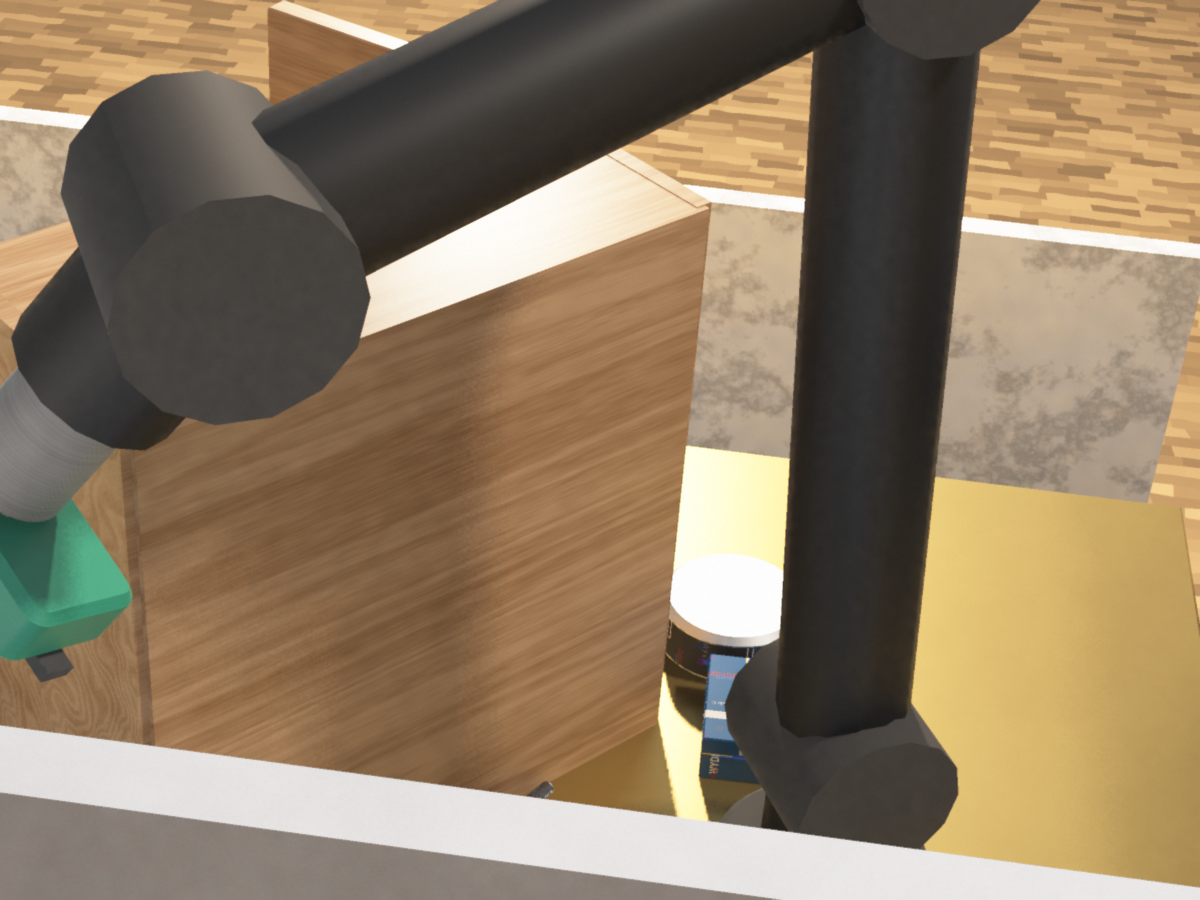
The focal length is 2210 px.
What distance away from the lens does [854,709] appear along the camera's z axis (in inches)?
40.17

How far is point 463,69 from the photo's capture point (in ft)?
2.41

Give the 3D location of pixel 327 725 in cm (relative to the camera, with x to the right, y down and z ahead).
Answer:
(-12.9, 13.0, 104.8)

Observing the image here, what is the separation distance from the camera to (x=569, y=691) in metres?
1.17

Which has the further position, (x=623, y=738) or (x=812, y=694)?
(x=623, y=738)

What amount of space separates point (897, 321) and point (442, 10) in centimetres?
337.0

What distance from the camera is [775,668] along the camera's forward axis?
1073 mm

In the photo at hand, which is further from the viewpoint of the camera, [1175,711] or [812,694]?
[1175,711]

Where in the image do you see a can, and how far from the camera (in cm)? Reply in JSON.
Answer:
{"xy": [722, 609], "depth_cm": 127.3}

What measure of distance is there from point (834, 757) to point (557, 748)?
210 mm

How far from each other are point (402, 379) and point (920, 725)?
29.7 centimetres

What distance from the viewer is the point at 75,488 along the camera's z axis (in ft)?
2.54

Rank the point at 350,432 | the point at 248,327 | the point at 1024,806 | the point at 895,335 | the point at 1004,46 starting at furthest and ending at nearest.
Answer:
the point at 1004,46 > the point at 1024,806 > the point at 350,432 > the point at 895,335 > the point at 248,327

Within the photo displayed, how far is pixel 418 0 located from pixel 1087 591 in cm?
303.5

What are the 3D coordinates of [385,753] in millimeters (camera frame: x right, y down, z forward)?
(-105, 149, 1088)

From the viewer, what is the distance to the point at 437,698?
1095 mm

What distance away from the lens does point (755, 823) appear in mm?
1130

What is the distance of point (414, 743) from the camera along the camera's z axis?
1100 mm
